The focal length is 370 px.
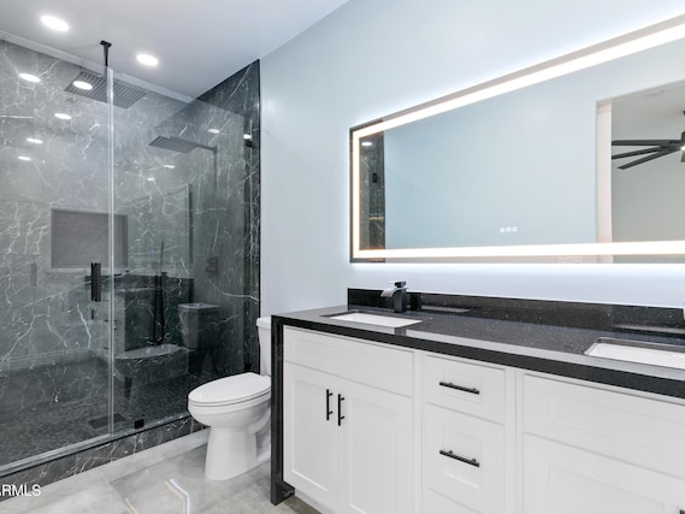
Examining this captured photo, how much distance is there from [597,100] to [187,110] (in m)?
2.96

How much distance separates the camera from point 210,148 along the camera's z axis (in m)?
3.06

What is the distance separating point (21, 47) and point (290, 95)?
6.20 ft

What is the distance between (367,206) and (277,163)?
0.92m

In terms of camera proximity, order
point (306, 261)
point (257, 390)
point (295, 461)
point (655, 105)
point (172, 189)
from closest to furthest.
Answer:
point (655, 105) → point (295, 461) → point (257, 390) → point (306, 261) → point (172, 189)

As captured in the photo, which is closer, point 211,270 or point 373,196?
point 373,196

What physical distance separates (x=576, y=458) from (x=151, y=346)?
116 inches

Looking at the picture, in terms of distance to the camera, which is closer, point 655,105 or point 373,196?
point 655,105

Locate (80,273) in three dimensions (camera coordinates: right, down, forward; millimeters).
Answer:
(-1983, 127, 2754)

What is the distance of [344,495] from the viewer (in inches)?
56.3

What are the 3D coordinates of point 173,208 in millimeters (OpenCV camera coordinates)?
(-1385, -395, 3002)

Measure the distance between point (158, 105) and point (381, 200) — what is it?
216 cm

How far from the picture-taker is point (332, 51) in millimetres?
2285

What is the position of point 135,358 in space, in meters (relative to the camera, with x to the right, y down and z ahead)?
(-1.62, 0.79, 2.86)

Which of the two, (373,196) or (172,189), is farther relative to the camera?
(172,189)

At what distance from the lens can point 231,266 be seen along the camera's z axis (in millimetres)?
2969

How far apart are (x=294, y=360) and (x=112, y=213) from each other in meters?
1.96

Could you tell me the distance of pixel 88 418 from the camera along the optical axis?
8.24 ft

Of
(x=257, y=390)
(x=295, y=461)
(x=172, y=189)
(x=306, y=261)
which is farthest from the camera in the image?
(x=172, y=189)

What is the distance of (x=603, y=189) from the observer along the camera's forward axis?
4.59 feet

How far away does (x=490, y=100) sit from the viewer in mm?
1668

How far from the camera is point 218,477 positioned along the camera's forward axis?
1.94 m

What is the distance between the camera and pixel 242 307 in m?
2.93
